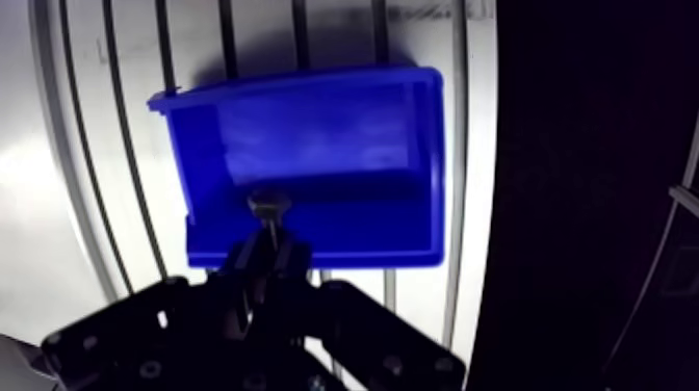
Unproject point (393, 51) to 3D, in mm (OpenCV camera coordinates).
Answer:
(30, -96, 234)

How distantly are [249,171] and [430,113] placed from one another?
14.6 cm

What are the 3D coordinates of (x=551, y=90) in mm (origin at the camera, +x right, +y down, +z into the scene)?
(631, -353, 1066)

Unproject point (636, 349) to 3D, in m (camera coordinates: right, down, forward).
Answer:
(1.442, 0.713, 1.495)

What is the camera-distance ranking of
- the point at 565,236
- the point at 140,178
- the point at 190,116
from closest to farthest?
the point at 190,116 → the point at 140,178 → the point at 565,236

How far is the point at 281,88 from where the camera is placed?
180 mm

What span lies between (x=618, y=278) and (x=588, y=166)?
553mm

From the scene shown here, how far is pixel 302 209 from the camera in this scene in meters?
0.27

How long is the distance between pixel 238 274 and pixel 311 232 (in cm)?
10.9

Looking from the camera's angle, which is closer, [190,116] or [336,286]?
[336,286]

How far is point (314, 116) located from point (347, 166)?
1.59 inches

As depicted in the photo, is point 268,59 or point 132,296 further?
point 268,59

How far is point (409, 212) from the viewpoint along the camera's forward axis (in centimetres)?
25.2

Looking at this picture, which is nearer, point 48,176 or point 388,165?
point 388,165

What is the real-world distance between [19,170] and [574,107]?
52.48 inches

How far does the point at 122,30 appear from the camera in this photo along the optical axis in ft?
0.79

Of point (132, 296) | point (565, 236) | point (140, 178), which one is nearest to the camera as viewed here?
point (132, 296)

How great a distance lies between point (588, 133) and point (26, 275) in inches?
56.01

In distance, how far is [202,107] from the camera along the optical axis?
0.806 ft

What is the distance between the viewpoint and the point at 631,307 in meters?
1.39

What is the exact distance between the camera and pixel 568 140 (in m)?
1.13

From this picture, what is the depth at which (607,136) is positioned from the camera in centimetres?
110.4

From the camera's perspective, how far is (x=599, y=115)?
107.9 cm
